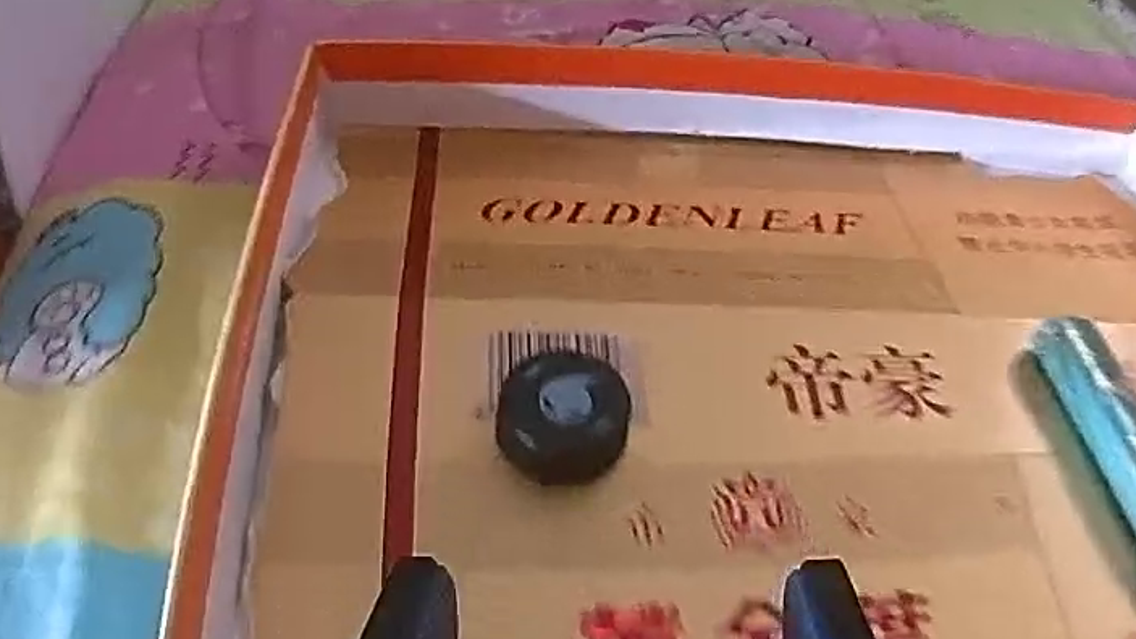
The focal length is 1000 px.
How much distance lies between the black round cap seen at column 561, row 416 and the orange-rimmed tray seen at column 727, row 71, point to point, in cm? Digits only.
15

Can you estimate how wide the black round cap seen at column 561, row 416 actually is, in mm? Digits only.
30

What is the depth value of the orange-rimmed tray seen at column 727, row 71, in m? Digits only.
0.31

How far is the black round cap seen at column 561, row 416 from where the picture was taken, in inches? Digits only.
9

